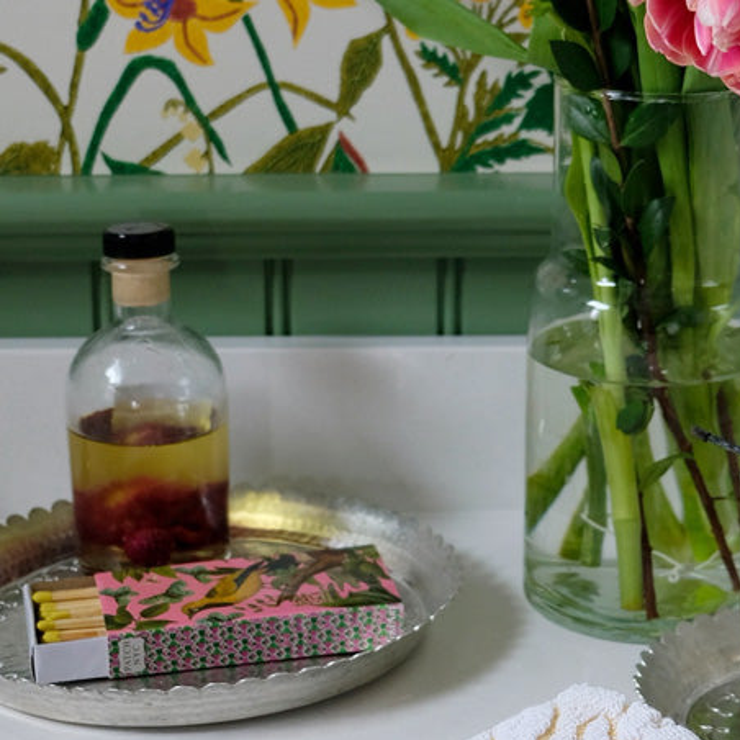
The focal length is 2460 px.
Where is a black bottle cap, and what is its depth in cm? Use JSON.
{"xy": [138, 241], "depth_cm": 92.2}
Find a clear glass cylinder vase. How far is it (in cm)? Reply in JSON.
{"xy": [642, 360], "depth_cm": 90.9}
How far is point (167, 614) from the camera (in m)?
0.881
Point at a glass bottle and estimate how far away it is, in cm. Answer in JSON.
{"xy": [148, 419], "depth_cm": 95.9}
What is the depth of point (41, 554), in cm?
98.3
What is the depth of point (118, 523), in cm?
95.2
